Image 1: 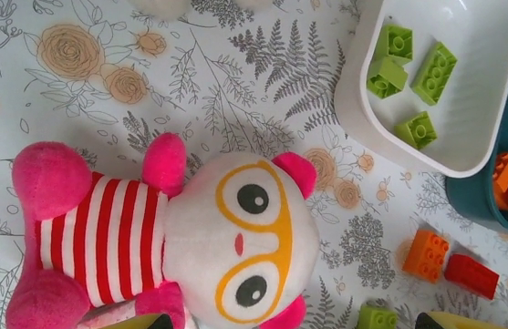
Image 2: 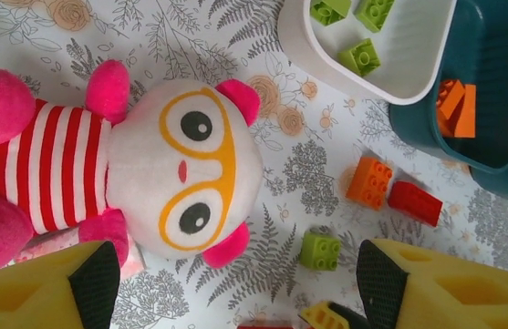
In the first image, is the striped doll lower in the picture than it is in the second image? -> Yes
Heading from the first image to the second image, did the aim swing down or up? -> Down
